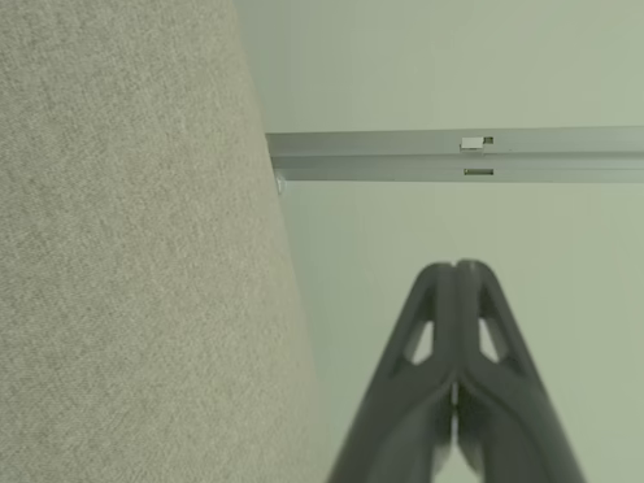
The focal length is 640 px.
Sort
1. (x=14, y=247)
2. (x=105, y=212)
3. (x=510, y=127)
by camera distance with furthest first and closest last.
(x=510, y=127)
(x=105, y=212)
(x=14, y=247)

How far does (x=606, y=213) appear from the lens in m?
0.689

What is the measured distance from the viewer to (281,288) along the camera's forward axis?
1.359 ft

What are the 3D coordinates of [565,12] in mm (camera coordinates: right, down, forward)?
(231, -219, 579)

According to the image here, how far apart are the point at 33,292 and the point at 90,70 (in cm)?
7.8

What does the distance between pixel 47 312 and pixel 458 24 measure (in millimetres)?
505

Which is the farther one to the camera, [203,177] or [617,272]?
[617,272]

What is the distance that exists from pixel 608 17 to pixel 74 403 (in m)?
0.564

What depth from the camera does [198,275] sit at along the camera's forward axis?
0.996 ft

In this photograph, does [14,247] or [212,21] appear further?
[212,21]

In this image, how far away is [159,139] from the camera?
27.4cm

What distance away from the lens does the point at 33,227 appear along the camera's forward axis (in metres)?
0.207

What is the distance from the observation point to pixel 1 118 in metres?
0.195

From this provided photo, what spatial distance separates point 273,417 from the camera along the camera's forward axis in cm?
39.7

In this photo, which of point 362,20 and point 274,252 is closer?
point 274,252

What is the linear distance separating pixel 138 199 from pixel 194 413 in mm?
102

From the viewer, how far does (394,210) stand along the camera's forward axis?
746mm

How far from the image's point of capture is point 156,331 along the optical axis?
10.59 inches

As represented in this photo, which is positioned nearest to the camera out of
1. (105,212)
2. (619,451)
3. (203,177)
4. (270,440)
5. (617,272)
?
(105,212)

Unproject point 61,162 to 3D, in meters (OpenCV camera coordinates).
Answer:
(-0.081, -0.025, 0.219)

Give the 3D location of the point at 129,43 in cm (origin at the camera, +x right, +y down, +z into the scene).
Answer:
(-7.0, -7.4, 25.3)

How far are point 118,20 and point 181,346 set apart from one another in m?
0.133

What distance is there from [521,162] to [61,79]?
552 millimetres
